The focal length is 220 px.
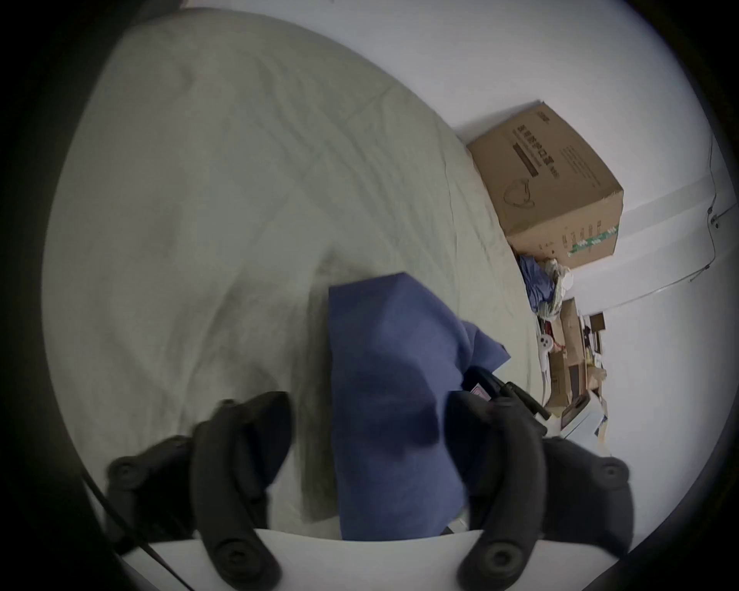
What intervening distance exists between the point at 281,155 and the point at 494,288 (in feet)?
1.331

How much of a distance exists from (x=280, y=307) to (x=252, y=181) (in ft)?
0.310

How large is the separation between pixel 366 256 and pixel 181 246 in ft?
0.448

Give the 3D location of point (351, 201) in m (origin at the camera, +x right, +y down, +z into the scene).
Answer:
(-0.017, -0.087, 0.187)

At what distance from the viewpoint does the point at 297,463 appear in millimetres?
98

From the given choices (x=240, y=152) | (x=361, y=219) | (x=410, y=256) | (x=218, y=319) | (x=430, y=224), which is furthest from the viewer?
(x=430, y=224)

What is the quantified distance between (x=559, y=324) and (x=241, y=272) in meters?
1.681

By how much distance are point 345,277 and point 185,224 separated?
11.5cm

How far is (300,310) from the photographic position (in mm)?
130

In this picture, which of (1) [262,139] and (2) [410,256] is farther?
(2) [410,256]

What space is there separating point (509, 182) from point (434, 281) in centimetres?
76.8

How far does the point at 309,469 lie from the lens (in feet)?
0.329

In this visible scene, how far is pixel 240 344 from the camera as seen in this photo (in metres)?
0.101

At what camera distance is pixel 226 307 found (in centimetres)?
10.1

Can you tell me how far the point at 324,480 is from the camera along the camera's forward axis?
0.103 meters

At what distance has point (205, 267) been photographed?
0.098m

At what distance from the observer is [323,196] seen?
167mm

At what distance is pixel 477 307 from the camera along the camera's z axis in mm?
299

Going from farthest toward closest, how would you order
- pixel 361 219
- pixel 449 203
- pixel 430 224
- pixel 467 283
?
pixel 449 203 > pixel 467 283 > pixel 430 224 > pixel 361 219

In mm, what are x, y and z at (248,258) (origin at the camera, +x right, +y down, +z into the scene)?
(-73, -22, 116)

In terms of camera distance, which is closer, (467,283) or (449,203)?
(467,283)

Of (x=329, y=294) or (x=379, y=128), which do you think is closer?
(x=329, y=294)

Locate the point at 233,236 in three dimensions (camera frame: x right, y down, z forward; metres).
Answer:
(-0.083, -0.036, 0.113)
